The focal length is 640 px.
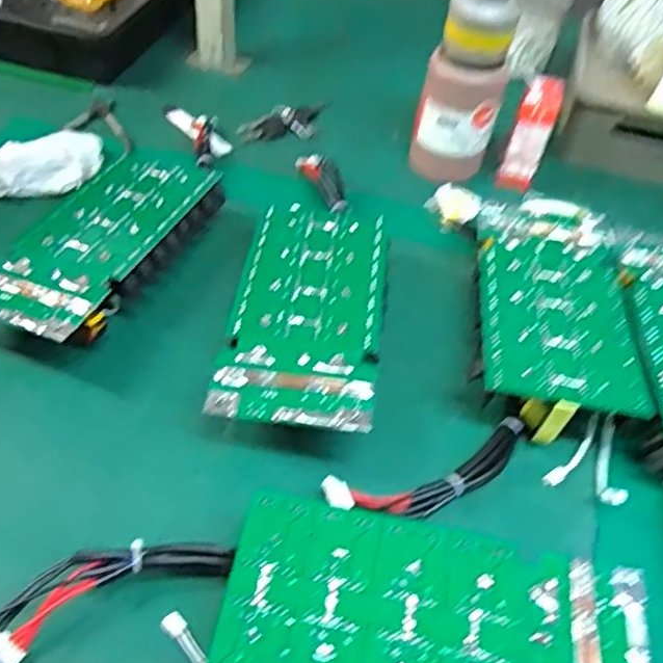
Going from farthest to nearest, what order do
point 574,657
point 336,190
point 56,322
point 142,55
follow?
point 142,55 → point 336,190 → point 56,322 → point 574,657

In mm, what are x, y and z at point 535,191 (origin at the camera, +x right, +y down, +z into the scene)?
(244, -167, 803)

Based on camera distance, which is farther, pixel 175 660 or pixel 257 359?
pixel 257 359

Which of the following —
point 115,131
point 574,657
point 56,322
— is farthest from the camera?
point 115,131

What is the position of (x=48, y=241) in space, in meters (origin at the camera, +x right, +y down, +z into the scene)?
(-0.264, -0.084, 0.587)

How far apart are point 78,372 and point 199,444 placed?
0.424 ft

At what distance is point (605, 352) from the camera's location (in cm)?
55.6

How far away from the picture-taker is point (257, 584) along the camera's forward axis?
0.397 meters

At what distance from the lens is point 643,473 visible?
21.19 inches

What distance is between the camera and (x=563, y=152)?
0.849m

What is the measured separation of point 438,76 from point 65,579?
62.8 cm

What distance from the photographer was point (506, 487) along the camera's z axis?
52.4 cm

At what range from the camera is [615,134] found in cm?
81.6

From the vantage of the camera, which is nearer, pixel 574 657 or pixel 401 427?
pixel 574 657

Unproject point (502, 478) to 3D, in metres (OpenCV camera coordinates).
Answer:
(0.139, 0.121, 0.527)

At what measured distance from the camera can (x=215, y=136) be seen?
2.653 feet

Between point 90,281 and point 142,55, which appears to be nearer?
point 90,281

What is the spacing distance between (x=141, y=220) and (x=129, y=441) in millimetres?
221

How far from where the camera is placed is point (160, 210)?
62.5cm

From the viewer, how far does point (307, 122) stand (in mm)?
854

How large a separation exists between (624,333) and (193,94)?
0.636m

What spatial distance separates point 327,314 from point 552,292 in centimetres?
20.9

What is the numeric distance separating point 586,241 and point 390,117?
0.338m
